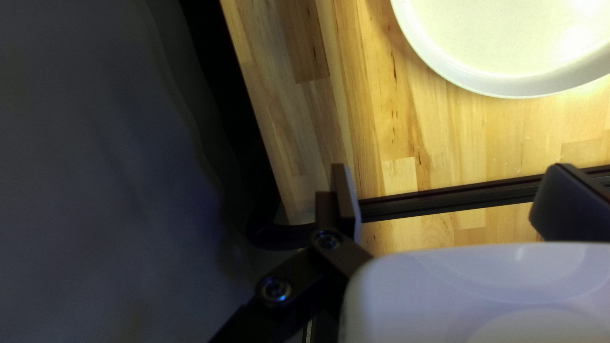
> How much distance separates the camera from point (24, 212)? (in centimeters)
Point (24, 212) sits about 22.9 centimeters away.
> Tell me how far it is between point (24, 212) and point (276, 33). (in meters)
Close to 0.242 meters.
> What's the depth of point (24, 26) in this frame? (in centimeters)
It's 24.2 centimeters away.
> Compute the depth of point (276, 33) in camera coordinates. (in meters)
That's 0.312 meters.
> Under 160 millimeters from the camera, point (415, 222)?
no
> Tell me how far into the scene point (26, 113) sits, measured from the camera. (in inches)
About 9.3 inches.
